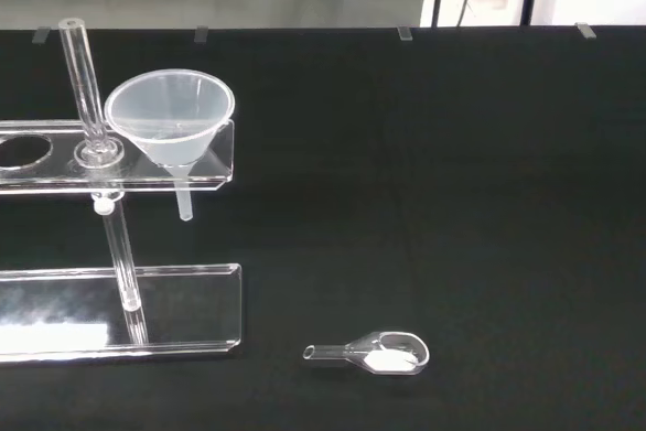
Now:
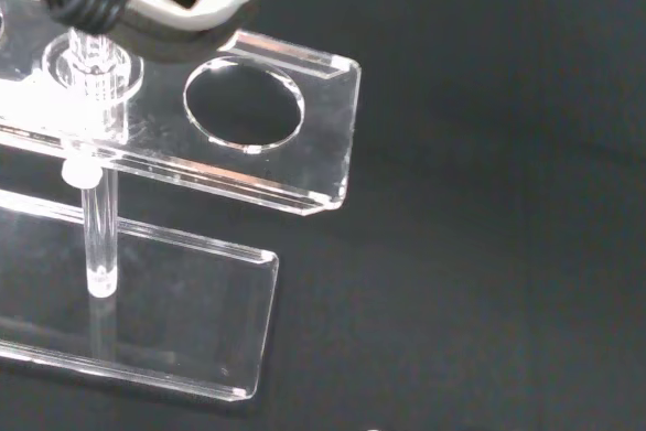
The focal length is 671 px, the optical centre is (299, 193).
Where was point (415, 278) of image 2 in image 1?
[333, 258]
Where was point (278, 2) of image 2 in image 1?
hidden
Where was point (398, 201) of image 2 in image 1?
[314, 217]
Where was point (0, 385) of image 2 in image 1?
[83, 370]
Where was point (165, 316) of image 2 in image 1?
[176, 313]
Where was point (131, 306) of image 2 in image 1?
[153, 313]
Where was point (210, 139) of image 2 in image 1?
[161, 167]
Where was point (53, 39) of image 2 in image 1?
[77, 144]
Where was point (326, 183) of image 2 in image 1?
[223, 169]
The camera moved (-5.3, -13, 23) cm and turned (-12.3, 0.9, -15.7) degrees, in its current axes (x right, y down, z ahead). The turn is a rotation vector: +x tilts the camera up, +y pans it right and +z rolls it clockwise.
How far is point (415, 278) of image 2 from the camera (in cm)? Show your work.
Same point in image 1: (333, 258)
Lens distortion: small
Corrected for the turn = (333, 258) rotated by (12.3, -0.9, 15.7) degrees = (323, 121)
Disparity in y = 121 − 278 = -157 px
Pixels from centre = 121 − 193 = -72 px
Depth = (focal length × move down − pixels from centre × move ahead) / disparity = (671 × (-13) − (-72) × 23) / (-157) = (-8723 − (-1656)) / (-157) = -7067 / (-157) = 45.0 cm
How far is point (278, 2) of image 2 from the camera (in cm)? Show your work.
Same point in image 1: hidden, so can't triangulate
Depth ≈ 57.2 cm
